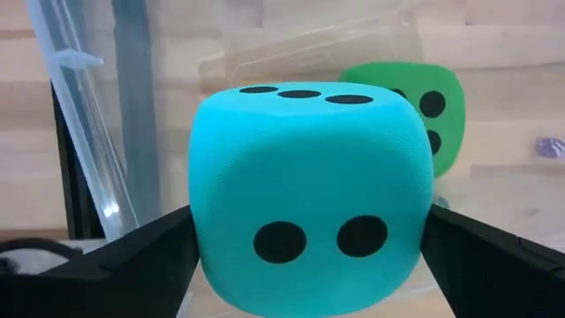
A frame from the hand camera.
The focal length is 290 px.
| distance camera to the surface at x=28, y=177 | 26.0 centimeters |
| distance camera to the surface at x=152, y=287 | 7.1 centimeters |
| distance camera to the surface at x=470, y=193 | 27.7 centimeters |
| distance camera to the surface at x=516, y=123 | 27.1 centimeters |
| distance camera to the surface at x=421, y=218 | 8.9 centimeters |
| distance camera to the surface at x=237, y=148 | 7.6 centimeters |
